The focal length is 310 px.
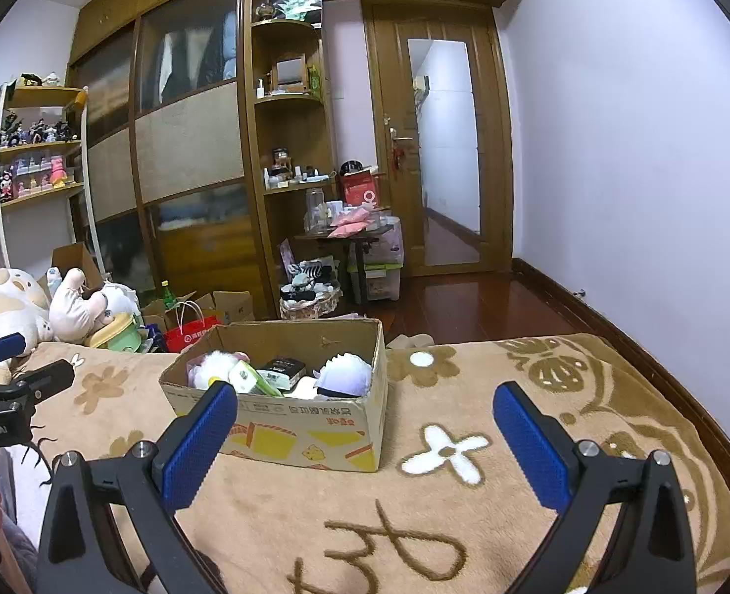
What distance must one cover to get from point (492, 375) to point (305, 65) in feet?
5.277

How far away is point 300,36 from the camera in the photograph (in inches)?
45.31

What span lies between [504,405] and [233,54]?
1.648m

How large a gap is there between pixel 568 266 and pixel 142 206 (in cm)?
234.5

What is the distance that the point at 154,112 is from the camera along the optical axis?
1076 millimetres

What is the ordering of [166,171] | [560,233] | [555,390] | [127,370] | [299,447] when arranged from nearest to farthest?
[299,447] → [555,390] → [127,370] → [166,171] → [560,233]

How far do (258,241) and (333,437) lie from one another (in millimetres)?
1249

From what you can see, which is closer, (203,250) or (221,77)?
(221,77)

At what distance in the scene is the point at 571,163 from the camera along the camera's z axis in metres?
1.217

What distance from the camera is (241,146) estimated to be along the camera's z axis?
1.186 meters

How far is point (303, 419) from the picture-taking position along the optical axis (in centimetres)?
26.1

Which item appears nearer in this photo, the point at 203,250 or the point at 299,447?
the point at 299,447

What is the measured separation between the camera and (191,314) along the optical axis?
1087 millimetres

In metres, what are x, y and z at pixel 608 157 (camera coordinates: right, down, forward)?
(1.081, -0.614, 0.922)

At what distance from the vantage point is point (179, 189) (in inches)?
49.12

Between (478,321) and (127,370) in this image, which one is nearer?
(127,370)

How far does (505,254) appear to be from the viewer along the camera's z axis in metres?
2.032

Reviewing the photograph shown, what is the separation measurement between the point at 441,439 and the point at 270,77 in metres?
1.688

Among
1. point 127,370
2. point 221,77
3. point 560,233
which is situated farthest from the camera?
point 560,233

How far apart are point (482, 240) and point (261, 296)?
58.42 inches

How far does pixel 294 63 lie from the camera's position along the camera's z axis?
120.8 centimetres

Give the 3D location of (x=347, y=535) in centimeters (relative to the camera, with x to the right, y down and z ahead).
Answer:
(-1.6, 21.8, 21.7)

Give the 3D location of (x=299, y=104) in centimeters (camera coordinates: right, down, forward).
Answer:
(-32.1, -93.9, 125.5)
